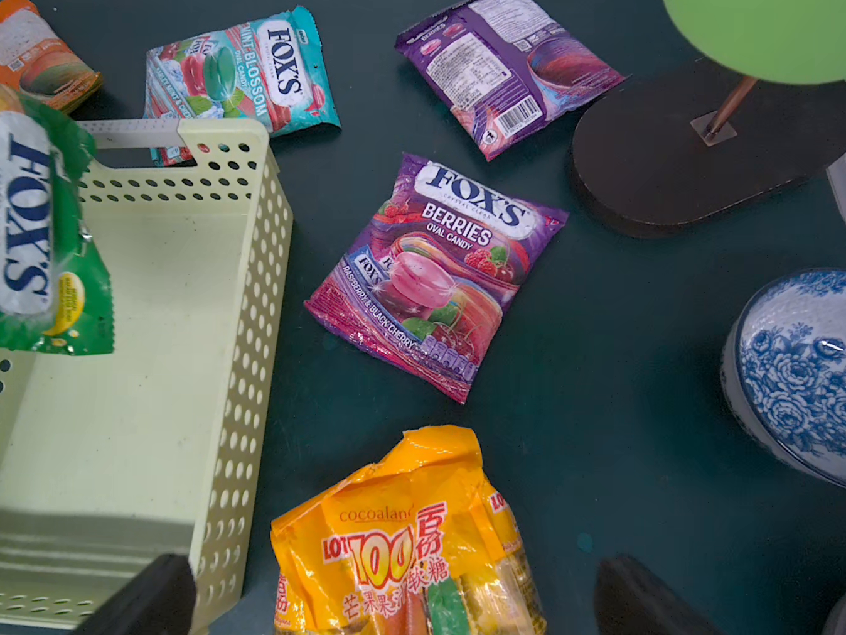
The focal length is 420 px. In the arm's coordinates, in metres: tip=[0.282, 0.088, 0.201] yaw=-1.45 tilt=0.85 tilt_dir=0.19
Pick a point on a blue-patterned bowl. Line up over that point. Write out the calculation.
Blue-patterned bowl: at (845, 377)
Spot straight below the gripper: (406, 549)
Offset right in the image ~ 0.275 m
Offset up in the image ~ 0.094 m
Image right, in the arm's axes = (cos(yaw), sin(yaw)) = (cos(-1.45), sin(-1.45)) = (0.121, -0.993)
Image up, in the arm's axes = (-sin(yaw), cos(yaw)) = (0.993, 0.121)
Move = offset right * image right + offset up * image up = 0.275 * (0.121, -0.993) + 0.094 * (0.993, 0.121) = (0.127, -0.262) m
Goal = tip + move = (0.282, 0.088) + (0.127, -0.262) = (0.409, -0.174) m
Length of the move = sqrt(0.127**2 + (-0.262)**2) = 0.291 m
Lined up already (within 0.02 m)? 0.291 >= 0.02, so no
